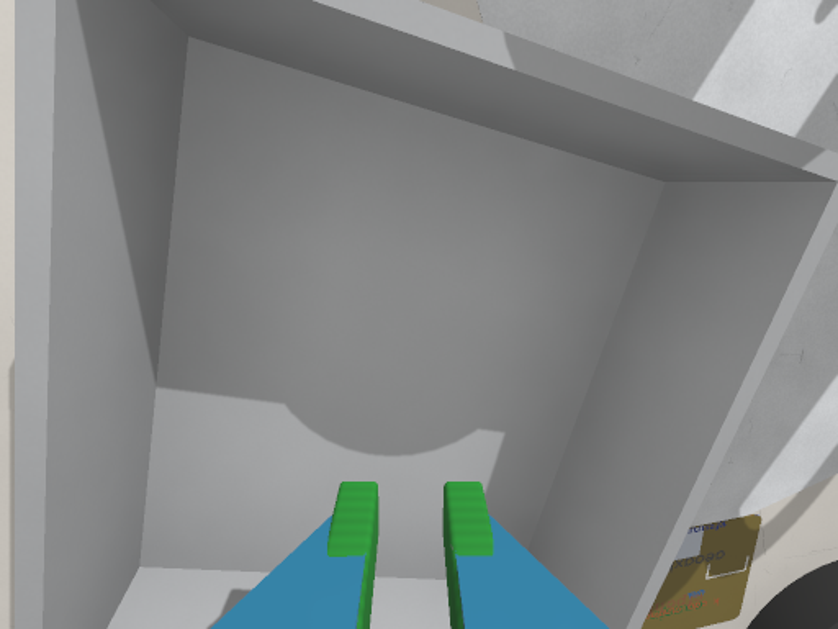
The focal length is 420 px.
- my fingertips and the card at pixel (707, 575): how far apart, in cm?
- Around 15.7 cm.
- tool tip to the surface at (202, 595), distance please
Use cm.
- Around 7.9 cm.
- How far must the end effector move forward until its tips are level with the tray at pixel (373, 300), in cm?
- Around 4.0 cm.
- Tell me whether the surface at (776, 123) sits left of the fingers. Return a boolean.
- False
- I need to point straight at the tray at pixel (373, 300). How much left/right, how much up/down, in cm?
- Left by 0.9 cm / up by 2.9 cm.
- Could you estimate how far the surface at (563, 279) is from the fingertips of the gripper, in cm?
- Around 7.1 cm.
